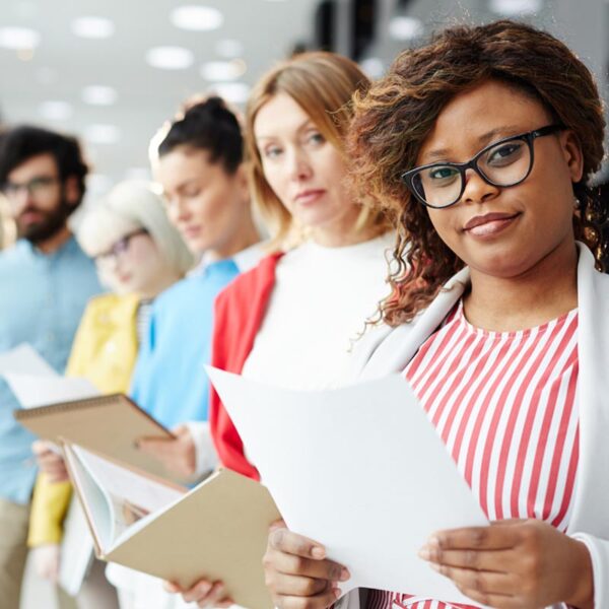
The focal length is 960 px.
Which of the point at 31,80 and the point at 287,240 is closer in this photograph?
the point at 287,240

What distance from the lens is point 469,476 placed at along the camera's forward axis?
108 cm

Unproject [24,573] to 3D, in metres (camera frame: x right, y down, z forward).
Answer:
(-0.87, 0.84, 2.97)

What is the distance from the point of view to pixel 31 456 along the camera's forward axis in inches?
117

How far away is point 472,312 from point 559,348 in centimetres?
16

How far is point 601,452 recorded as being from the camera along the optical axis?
38.4 inches

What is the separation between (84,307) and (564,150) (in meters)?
2.32

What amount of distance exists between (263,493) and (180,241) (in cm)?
162

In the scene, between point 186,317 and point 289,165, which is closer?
point 289,165

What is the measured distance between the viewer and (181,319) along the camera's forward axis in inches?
88.4

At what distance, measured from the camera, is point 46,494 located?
9.05 ft

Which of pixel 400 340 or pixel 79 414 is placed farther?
pixel 79 414

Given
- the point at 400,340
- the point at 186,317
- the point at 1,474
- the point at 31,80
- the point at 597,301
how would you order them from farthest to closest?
the point at 31,80 > the point at 1,474 > the point at 186,317 > the point at 400,340 > the point at 597,301

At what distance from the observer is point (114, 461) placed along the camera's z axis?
1687 mm

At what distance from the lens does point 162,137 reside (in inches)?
91.9

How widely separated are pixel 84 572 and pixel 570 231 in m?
1.84

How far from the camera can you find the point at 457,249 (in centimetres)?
114

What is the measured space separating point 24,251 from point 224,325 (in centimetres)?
160

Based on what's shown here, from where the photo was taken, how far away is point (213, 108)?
238 cm

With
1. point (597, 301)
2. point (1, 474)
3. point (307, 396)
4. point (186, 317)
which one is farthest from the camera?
point (1, 474)

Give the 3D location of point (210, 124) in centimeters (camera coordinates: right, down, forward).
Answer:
(-23, -43, 230)

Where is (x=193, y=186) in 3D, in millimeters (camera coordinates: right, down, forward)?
(-265, -282, 2279)

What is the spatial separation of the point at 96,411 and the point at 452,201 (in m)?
1.09
